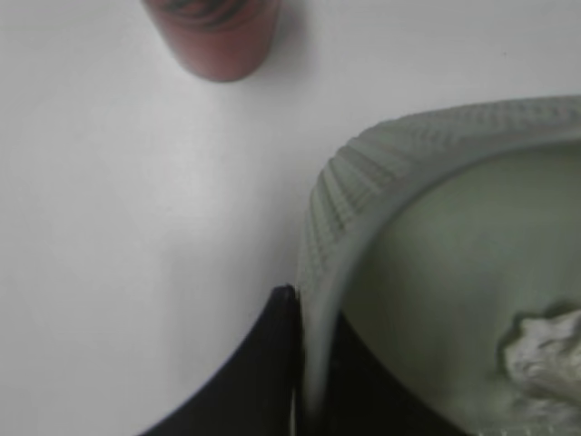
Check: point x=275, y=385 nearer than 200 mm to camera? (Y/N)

Y

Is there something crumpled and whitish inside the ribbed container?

Yes, on the right side.

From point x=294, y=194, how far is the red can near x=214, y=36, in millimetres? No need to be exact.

91

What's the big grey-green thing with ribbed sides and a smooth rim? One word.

Bin

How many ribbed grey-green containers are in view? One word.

One

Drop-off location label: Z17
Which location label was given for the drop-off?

The drop-off location label is Z17.

